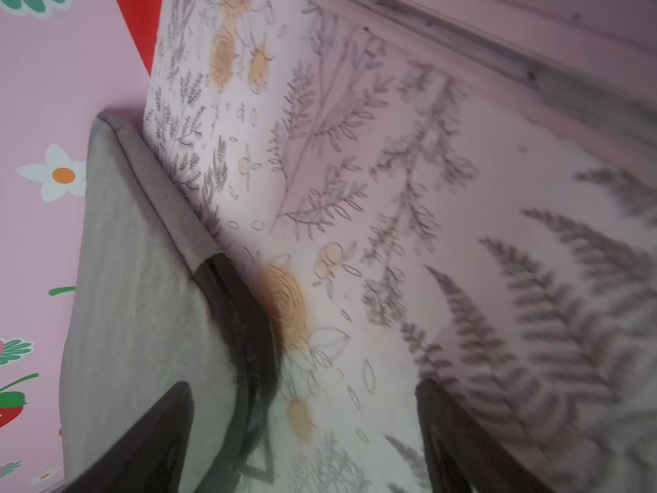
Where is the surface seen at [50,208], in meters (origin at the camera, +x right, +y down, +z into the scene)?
(-0.319, -0.040, 0.287)

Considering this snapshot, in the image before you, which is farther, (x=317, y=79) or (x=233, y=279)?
(x=233, y=279)

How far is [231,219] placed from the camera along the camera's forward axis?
0.172 metres

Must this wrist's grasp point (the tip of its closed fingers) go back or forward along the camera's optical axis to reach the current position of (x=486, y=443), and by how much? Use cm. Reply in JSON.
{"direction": "back", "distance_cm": 2.3}

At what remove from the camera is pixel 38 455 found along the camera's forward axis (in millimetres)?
618

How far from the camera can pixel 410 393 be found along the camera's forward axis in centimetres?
10.3

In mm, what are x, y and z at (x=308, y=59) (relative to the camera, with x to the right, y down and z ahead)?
(-9, -80, 126)

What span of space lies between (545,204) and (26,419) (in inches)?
34.72

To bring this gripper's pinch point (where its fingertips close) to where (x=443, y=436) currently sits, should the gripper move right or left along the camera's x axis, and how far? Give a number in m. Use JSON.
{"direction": "right", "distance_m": 0.041}

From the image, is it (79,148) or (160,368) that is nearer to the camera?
(160,368)

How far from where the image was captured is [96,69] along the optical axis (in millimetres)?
231

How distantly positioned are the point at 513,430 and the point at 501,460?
2.4 centimetres

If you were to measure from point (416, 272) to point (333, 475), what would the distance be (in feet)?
0.315

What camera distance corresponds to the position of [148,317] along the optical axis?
6.80 inches

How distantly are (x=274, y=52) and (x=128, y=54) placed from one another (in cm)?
19.8

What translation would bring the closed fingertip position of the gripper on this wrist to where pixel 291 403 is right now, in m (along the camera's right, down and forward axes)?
(-0.011, 0.025, 0.046)

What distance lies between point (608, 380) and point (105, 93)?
14.67 inches

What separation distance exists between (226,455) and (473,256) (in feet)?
0.461

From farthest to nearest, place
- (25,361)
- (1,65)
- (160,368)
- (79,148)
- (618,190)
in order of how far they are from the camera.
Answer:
1. (25,361)
2. (79,148)
3. (1,65)
4. (160,368)
5. (618,190)

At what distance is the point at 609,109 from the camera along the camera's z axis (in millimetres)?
72

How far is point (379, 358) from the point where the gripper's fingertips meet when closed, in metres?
0.032

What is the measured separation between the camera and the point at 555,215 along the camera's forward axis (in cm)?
7.8

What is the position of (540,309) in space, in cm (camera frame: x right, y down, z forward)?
(5.7, 1.6, 8.1)

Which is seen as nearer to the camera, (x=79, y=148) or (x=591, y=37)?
(x=591, y=37)

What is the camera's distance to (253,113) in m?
0.153

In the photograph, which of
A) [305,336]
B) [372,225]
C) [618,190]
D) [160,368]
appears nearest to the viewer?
[618,190]

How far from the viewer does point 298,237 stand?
13.3 cm
